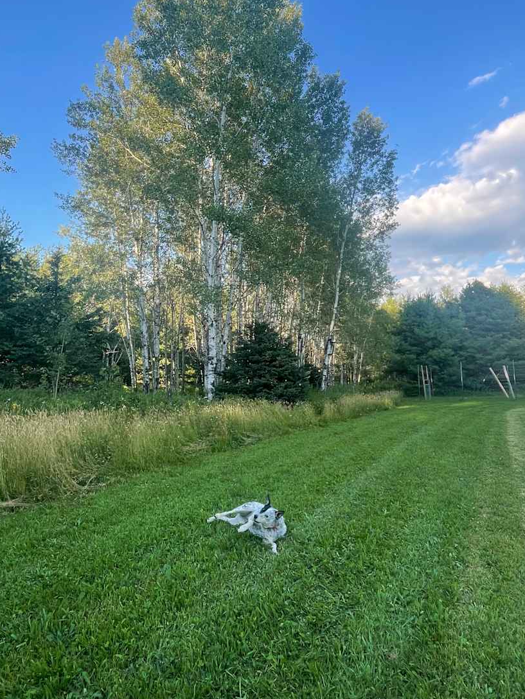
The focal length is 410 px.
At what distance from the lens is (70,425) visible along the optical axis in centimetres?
626

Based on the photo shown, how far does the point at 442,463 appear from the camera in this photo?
23.3ft

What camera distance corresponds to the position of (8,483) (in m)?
4.98

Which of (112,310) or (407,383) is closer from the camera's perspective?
(112,310)

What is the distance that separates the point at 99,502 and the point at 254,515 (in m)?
2.11

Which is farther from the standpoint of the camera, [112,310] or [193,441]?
[112,310]

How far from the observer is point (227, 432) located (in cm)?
873

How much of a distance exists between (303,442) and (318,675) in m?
6.52

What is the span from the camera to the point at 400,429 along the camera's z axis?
11028 millimetres

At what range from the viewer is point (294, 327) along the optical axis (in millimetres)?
21452

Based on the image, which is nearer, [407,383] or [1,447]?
[1,447]

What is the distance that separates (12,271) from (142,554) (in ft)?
51.8

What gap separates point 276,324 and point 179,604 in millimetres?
18073

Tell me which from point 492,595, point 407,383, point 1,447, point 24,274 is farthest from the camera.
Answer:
point 407,383

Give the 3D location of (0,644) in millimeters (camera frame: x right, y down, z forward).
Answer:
(-1370, 1520, 2328)

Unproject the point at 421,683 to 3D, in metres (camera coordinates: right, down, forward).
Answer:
(0.77, 1.58, 2.16)

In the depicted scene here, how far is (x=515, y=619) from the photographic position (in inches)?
108

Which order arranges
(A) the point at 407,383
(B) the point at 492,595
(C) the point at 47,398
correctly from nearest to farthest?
1. (B) the point at 492,595
2. (C) the point at 47,398
3. (A) the point at 407,383

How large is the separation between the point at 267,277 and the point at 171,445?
8.38m

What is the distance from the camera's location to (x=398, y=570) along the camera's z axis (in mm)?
3274

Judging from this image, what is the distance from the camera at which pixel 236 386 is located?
12.3 m

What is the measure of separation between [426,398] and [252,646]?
2906cm

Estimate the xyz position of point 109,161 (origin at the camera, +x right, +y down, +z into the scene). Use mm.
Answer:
(-5858, -7310, 14871)
